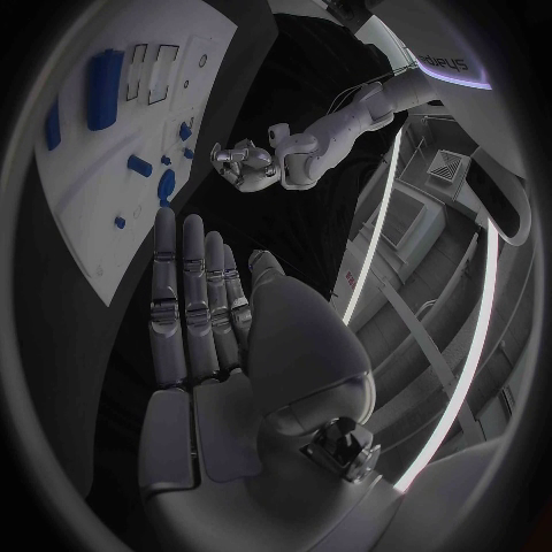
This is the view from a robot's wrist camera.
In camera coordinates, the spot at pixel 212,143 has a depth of 48 cm.
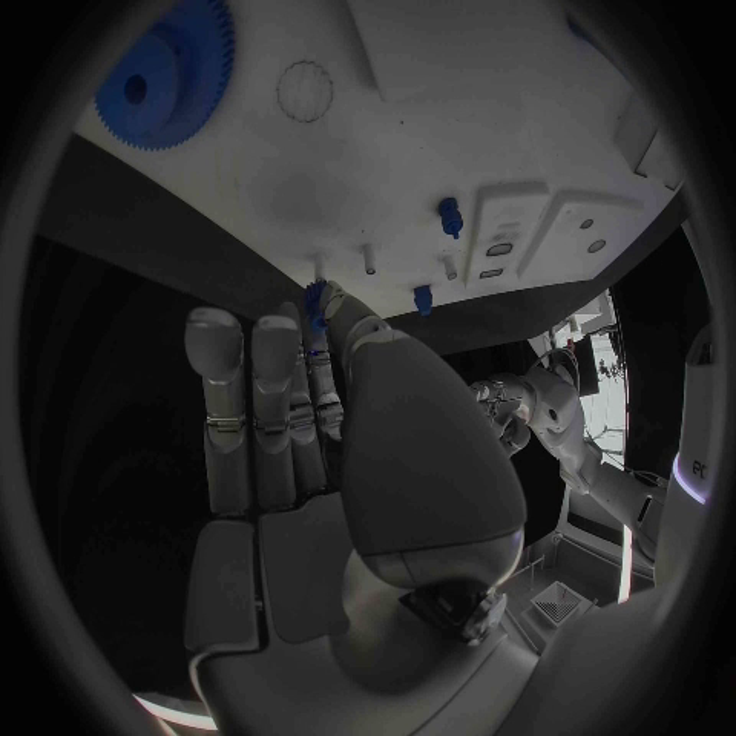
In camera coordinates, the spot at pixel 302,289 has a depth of 20 cm.
